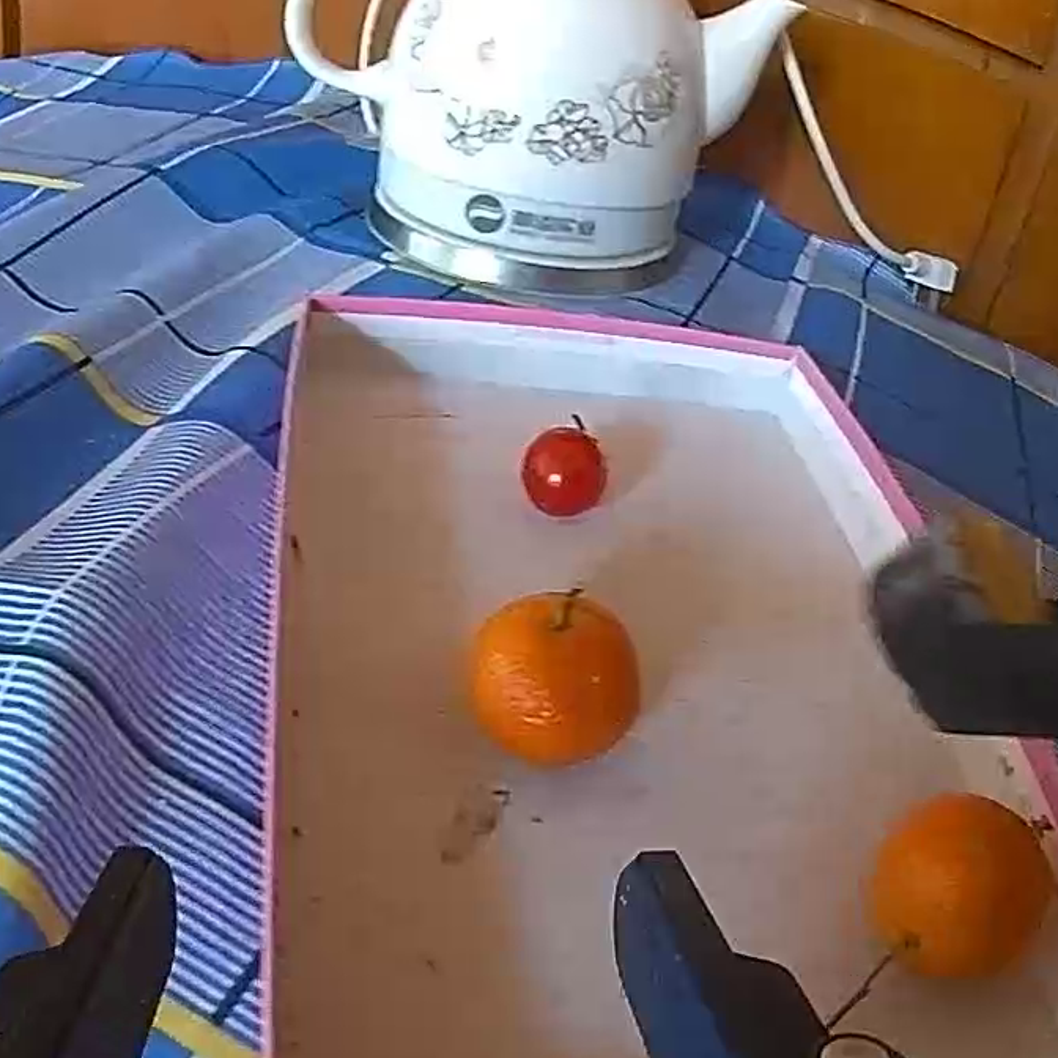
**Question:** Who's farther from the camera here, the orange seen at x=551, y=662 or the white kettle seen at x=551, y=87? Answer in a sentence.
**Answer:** Of the two, the orange seen at x=551, y=662 and the white kettle seen at x=551, y=87, the farther is the white kettle.

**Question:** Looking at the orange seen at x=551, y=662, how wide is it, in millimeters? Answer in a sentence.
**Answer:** The true width of the orange seen at x=551, y=662 is 36 mm.

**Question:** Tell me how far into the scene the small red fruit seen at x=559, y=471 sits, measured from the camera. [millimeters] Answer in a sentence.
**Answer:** From the lens, the small red fruit seen at x=559, y=471 is about 271 mm away.

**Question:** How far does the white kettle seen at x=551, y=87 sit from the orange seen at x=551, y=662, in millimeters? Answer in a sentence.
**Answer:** The distance from the orange seen at x=551, y=662 to the white kettle seen at x=551, y=87 is 266 mm.

